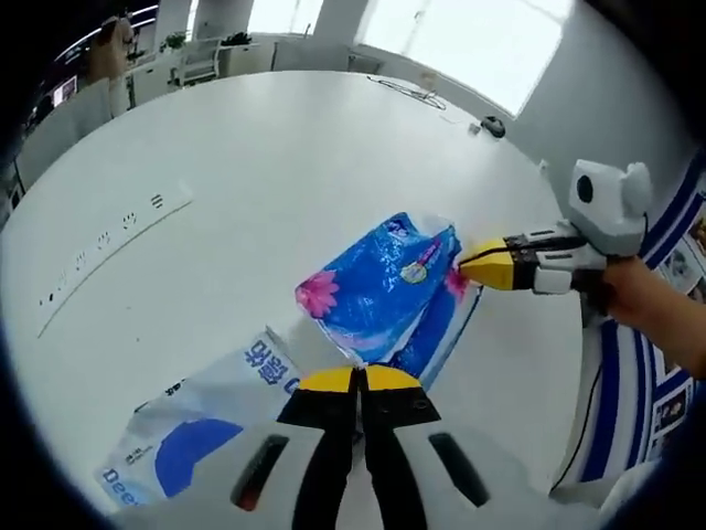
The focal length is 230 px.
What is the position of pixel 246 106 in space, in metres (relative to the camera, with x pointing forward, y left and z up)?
(0.364, 0.238, 0.329)

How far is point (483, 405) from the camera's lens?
0.16 meters

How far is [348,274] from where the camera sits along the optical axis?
0.16 metres

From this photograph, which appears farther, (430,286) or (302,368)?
(430,286)

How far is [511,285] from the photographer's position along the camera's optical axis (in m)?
0.15

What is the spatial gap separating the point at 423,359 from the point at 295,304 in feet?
0.34

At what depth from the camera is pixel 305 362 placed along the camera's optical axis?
5.03 inches

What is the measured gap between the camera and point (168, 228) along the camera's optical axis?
172 millimetres

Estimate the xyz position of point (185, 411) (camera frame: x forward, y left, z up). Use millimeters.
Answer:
(91, 107, -92)

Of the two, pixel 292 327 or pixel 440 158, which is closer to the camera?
pixel 292 327

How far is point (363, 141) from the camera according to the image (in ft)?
1.22

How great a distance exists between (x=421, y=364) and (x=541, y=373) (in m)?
0.20

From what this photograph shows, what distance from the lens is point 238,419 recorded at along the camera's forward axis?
0.335 feet

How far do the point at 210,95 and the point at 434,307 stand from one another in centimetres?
67.4

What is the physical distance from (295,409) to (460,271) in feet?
0.55

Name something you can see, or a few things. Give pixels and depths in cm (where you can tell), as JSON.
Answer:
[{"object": "mouse", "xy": [493, 128], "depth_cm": 95.1}, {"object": "cable", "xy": [420, 91]}, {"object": "blue tissue pack", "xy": [381, 289], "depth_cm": 15.6}, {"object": "white table", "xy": [254, 166], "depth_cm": 25.5}]

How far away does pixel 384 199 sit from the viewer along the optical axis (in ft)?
0.94

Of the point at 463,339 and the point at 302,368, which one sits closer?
the point at 302,368
